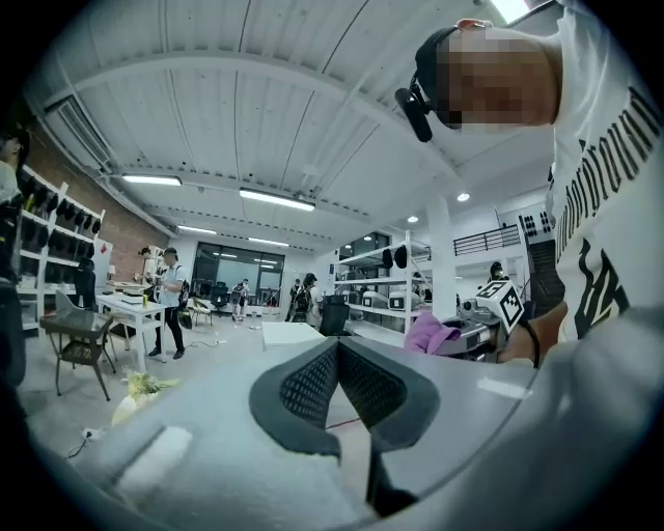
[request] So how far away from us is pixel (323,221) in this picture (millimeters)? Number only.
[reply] 3956
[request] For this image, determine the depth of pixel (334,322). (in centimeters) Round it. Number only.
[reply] 254
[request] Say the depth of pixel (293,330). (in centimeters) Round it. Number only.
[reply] 173
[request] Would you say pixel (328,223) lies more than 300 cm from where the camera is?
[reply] Yes
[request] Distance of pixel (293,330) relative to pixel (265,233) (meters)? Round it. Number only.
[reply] 3.75
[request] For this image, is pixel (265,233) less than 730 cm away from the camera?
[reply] Yes
